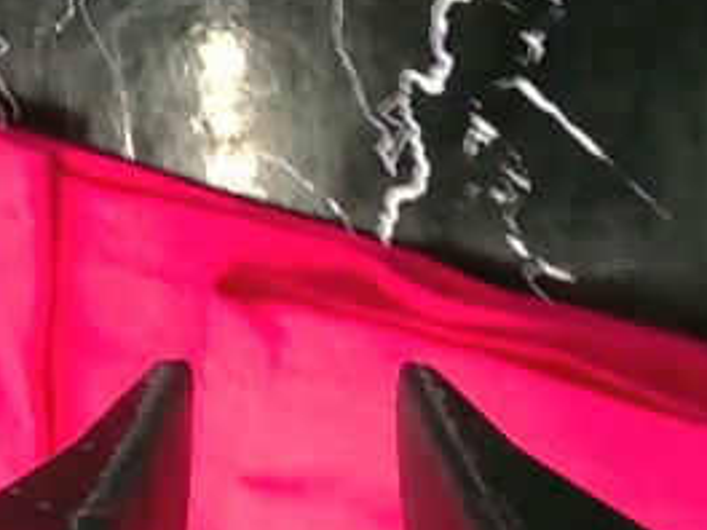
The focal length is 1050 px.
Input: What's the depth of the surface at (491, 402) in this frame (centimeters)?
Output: 17.5
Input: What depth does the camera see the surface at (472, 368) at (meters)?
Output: 0.174
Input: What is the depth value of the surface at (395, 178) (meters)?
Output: 0.175
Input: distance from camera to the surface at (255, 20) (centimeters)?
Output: 16.9
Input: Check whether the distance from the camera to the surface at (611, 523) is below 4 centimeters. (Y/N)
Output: N
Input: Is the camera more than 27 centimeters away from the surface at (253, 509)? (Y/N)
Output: N
